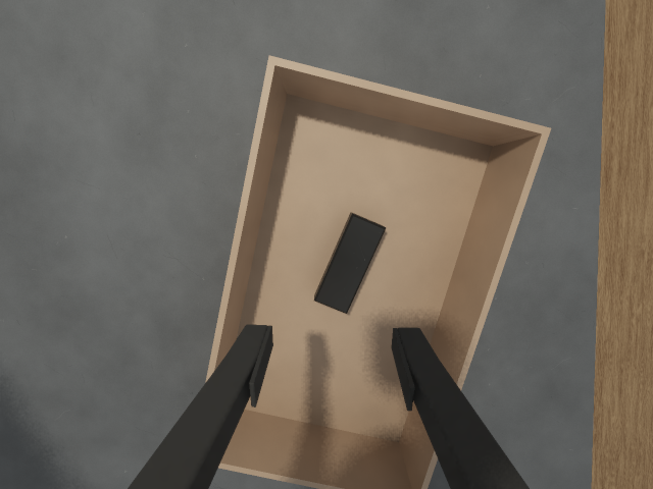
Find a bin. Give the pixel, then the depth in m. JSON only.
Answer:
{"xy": [414, 277], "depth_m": 0.250}

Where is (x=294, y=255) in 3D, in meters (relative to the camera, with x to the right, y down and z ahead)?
(-0.024, 0.008, 0.247)

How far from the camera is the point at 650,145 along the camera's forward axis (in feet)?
3.372

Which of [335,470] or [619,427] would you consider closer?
[335,470]

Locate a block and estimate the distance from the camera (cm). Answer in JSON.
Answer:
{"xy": [349, 263], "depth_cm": 23.1}

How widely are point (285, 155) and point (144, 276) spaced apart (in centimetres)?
14.4

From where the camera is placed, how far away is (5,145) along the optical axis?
0.775ft

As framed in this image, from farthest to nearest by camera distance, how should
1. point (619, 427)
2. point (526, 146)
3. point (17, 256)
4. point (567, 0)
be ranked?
1. point (619, 427)
2. point (17, 256)
3. point (567, 0)
4. point (526, 146)

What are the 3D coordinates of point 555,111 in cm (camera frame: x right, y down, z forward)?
(16.2, -9.4, 23.2)

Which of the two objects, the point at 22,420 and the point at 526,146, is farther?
the point at 22,420

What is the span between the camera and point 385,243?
245 millimetres

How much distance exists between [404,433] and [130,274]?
9.96 inches

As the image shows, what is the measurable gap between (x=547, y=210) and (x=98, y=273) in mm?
344

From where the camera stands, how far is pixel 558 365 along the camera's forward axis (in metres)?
0.266

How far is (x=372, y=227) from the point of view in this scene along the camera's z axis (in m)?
0.226

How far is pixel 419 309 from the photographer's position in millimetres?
254

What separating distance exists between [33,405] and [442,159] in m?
0.383

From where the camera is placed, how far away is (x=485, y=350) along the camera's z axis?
26.3cm

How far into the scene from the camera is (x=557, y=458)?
0.921 feet
